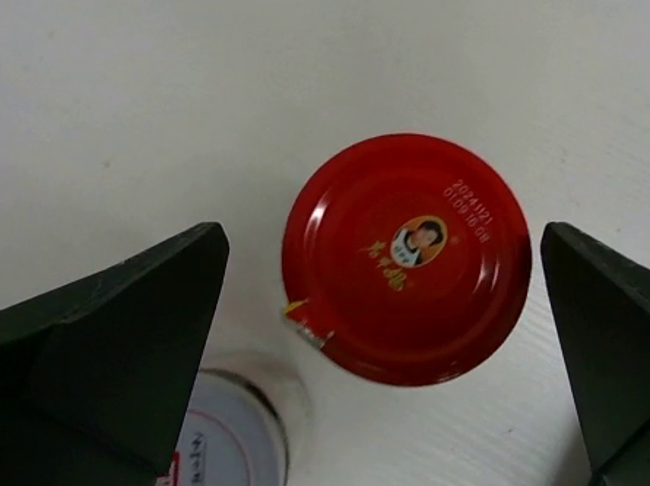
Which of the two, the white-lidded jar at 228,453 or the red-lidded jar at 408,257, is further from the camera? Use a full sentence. From the camera's viewpoint, the farther of the white-lidded jar at 228,453 and the red-lidded jar at 408,257 is the white-lidded jar.
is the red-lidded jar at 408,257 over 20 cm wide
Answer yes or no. no
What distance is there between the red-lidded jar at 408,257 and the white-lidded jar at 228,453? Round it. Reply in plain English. Straight-line distance, the red-lidded jar at 408,257 to the white-lidded jar at 228,453: 3 in.
